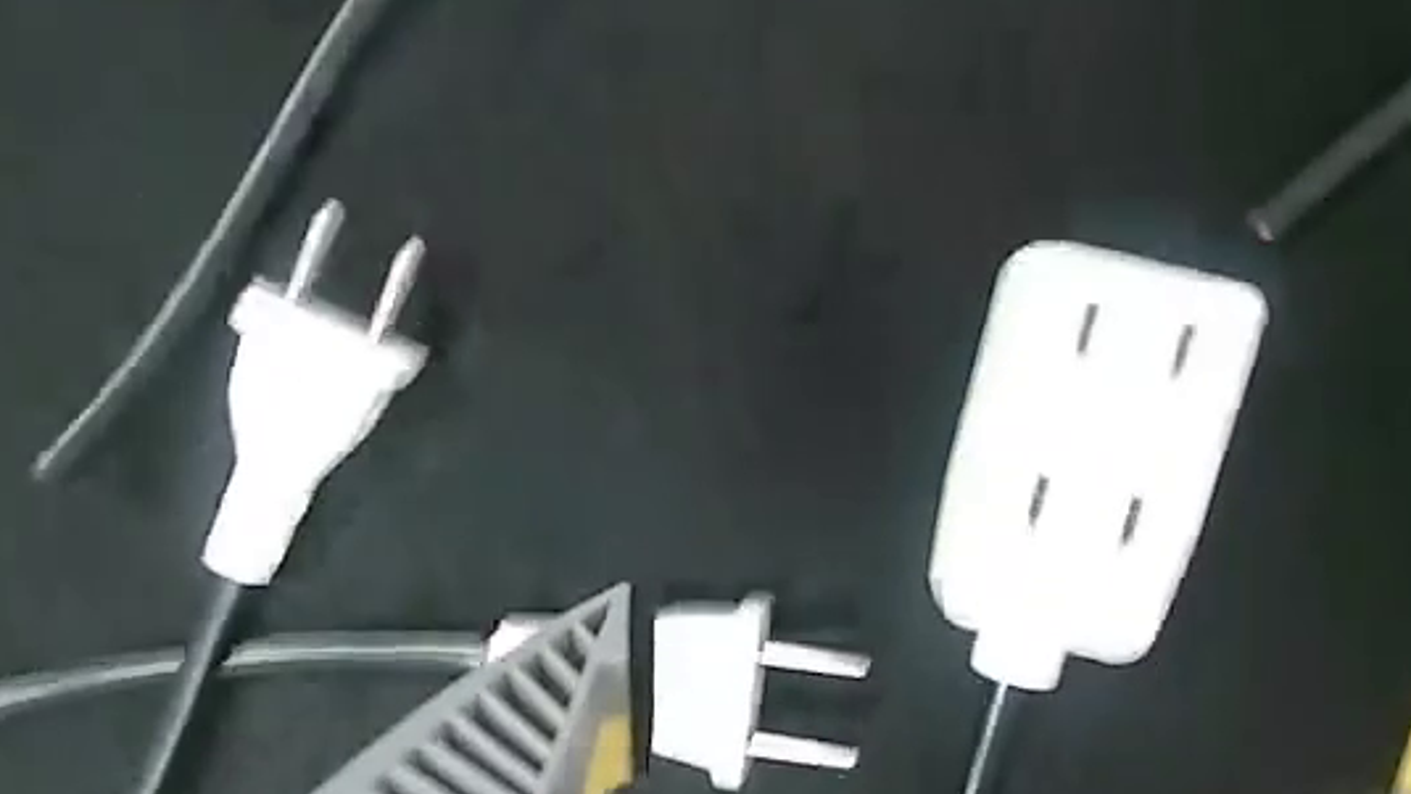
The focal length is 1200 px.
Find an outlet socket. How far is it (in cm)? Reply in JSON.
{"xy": [1101, 439], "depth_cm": 14.5}
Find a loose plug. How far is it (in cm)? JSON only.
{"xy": [729, 697], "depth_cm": 16.2}
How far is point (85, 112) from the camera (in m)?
0.171
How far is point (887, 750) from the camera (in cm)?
16.9
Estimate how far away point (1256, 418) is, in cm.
16.3
